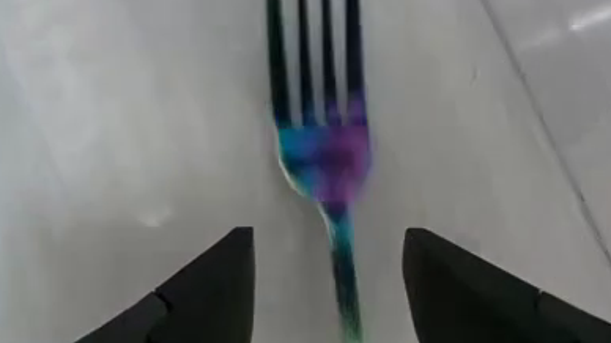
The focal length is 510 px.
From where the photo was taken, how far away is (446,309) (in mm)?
86

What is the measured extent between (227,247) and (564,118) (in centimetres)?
11.5

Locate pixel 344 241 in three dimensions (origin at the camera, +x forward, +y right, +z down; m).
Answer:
(0.147, 0.011, 0.020)

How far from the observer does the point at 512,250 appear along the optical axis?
15.3 centimetres

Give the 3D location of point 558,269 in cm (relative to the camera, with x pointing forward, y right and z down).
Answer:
(15.4, 7.5, 2.9)

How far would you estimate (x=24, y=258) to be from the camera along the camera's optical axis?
0.139 meters

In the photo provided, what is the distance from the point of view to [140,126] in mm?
143

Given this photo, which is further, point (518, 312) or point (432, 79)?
point (432, 79)

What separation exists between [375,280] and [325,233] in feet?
0.065

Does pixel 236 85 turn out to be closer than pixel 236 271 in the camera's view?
No

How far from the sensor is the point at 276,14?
0.485 feet

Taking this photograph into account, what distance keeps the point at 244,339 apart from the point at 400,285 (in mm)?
69

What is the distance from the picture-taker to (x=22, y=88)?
0.139 metres

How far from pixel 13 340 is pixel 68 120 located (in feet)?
0.208

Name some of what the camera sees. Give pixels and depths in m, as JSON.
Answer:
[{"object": "teal iridescent fork", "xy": [320, 150], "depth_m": 0.145}]

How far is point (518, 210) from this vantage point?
154 mm

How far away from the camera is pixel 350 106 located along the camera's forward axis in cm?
14.8

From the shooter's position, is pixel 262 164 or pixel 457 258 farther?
pixel 262 164
